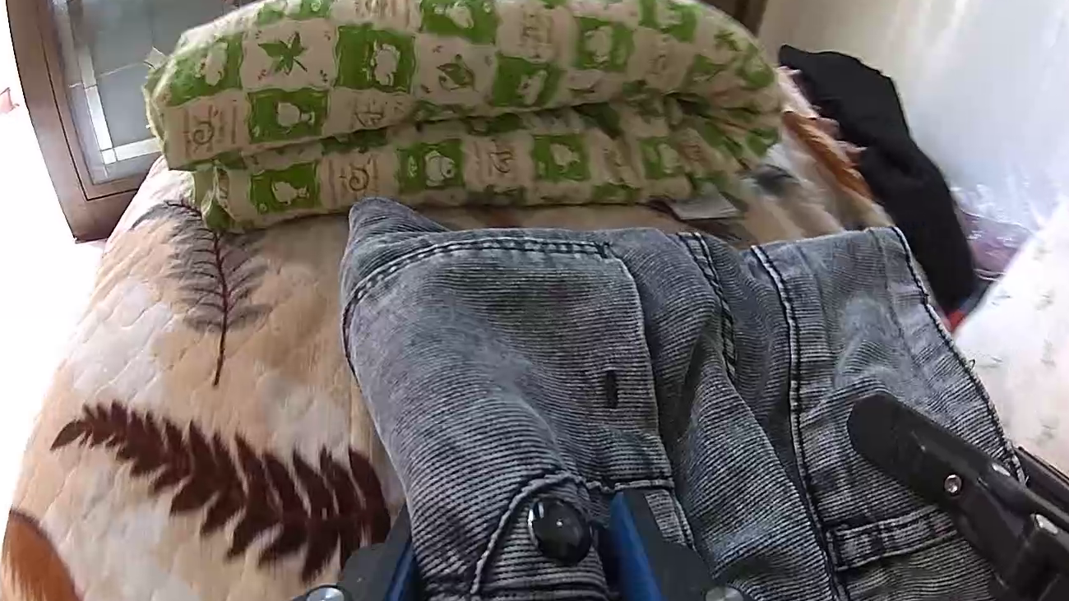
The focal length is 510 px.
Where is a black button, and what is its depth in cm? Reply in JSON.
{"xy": [562, 530], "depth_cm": 9.3}
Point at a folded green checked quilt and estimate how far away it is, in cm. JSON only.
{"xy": [465, 94], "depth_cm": 26.3}
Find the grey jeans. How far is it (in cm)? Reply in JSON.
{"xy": [570, 374], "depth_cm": 13.4}
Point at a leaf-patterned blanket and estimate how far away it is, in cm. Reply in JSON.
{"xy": [201, 464], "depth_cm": 20.6}
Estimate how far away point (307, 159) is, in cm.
27.1
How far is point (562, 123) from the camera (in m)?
0.333
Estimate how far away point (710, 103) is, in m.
0.342
